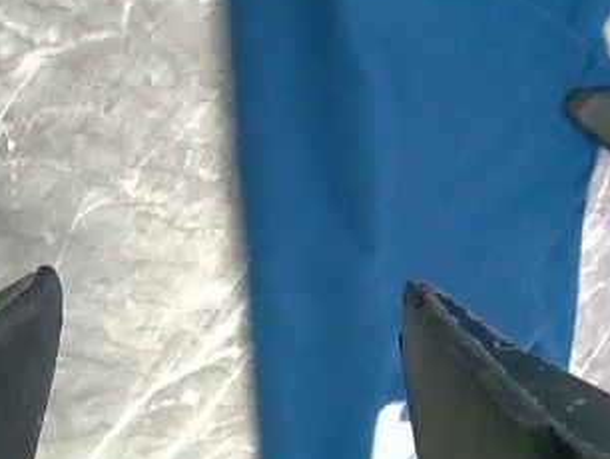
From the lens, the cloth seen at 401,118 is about 31 cm away.
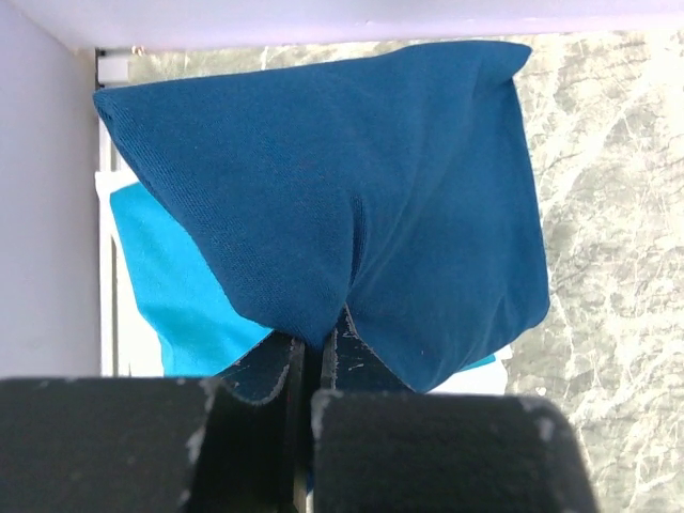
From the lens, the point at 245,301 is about 12 cm away.
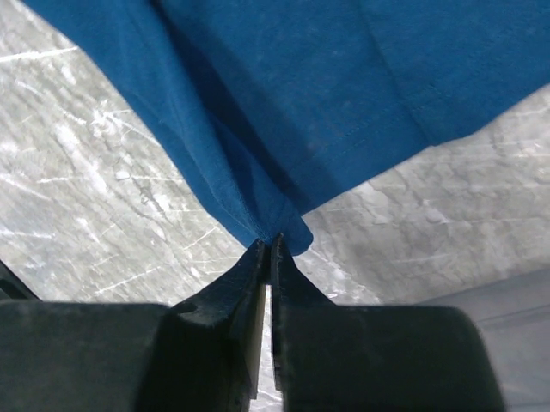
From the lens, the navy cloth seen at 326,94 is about 15 cm away.
